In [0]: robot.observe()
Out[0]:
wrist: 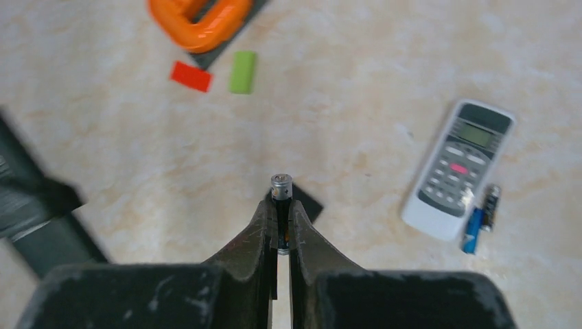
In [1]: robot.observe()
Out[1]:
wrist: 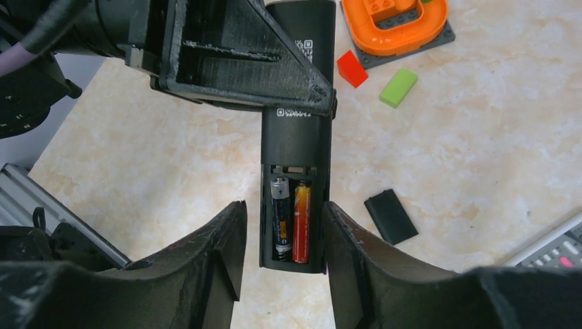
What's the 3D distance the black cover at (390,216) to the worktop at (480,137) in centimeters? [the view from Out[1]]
It's about 14.8cm.
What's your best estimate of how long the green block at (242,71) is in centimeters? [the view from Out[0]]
I'd put the green block at (242,71) at 5.3cm.
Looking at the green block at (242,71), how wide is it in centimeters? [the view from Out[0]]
Close to 2.9cm.
